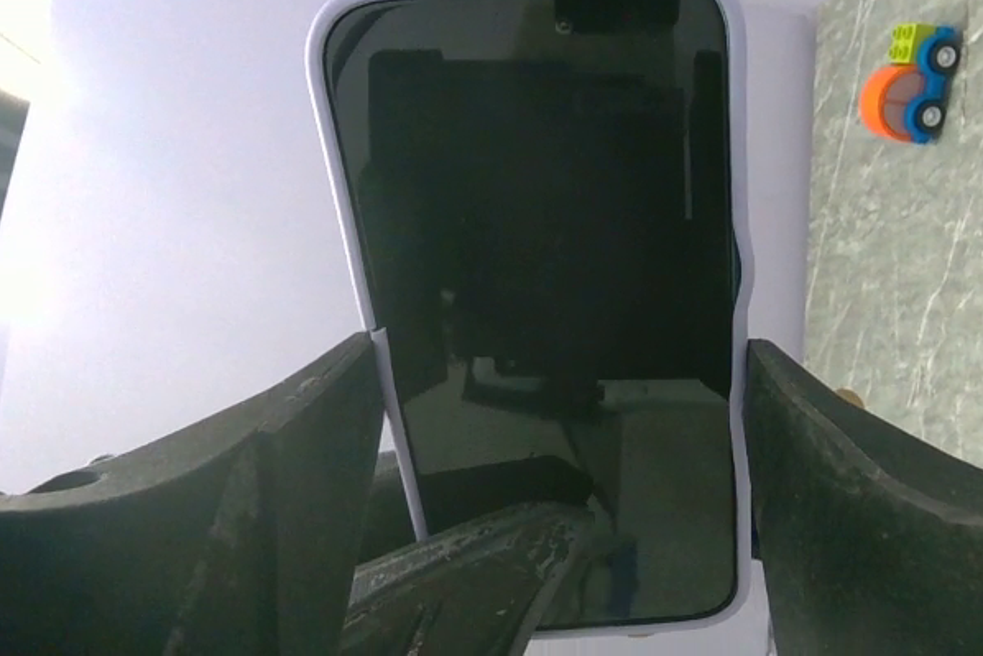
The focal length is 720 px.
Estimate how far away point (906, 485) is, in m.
0.072
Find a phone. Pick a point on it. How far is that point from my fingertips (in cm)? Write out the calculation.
Where the fingertips would meet: pixel (567, 348), depth ≈ 14.9 cm
Phone: pixel (526, 96), depth ≈ 12.4 cm
Forward = object depth - fingertip depth = 12.4 - 14.9 = -2.5 cm
Right of the fingertips ≈ -0.6 cm
Down from the fingertips ≈ -4.7 cm
Distance = √(forward² + right² + down²) = √((-2.5)² + (-0.6)² + (-4.7)²) = 5.4 cm
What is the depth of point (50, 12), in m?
0.783
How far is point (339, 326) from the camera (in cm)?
79.0
